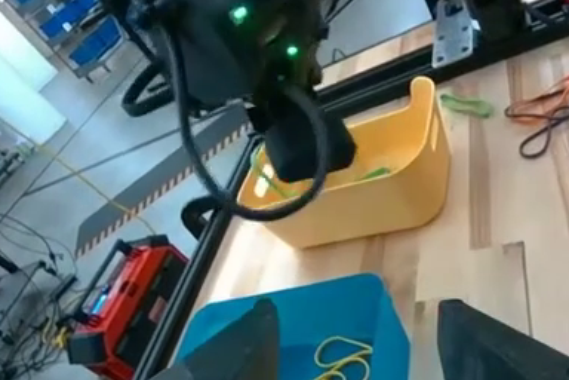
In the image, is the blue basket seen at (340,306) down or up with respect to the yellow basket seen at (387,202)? down
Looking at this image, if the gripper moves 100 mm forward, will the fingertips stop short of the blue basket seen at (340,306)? yes
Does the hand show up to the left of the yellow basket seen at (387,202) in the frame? yes
